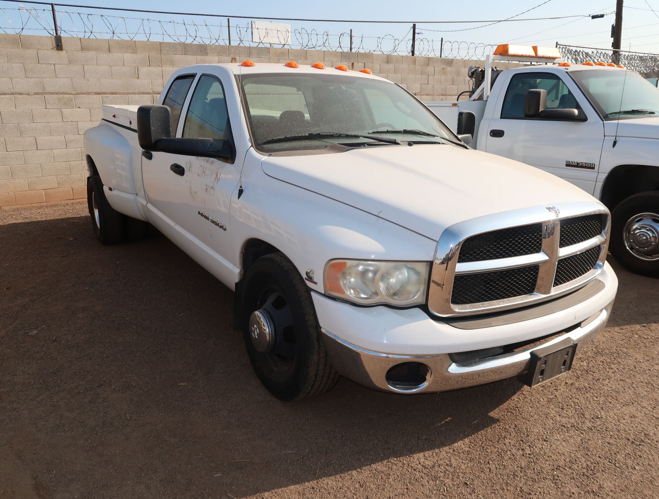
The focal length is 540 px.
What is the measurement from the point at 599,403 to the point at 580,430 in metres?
0.33

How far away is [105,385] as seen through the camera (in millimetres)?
3230

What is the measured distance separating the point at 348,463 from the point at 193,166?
7.46 ft

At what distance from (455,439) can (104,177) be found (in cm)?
446

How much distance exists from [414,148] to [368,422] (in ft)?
5.62

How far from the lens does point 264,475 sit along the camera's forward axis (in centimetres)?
251

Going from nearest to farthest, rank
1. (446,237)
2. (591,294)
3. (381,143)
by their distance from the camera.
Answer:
(446,237) < (591,294) < (381,143)

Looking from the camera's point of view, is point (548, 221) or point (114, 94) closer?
point (548, 221)

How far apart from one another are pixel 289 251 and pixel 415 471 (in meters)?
1.21

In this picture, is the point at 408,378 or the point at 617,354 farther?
the point at 617,354

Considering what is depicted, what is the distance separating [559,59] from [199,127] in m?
6.63

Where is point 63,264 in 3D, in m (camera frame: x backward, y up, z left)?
(-5.52, -0.15, 2.73)

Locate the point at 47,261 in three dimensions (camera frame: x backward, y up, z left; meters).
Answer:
(-5.62, -0.13, 2.95)

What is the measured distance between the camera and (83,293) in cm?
471

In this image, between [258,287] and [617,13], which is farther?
[617,13]

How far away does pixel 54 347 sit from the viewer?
3717mm

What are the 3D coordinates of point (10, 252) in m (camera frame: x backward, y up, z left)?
(-5.97, -0.04, 3.55)

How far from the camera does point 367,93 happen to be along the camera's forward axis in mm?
3982

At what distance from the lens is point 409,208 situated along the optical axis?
8.13ft

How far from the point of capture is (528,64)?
8.14m

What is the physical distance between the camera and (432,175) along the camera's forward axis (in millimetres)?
2865

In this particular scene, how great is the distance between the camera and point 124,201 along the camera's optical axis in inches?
208

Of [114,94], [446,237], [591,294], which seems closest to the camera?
[446,237]
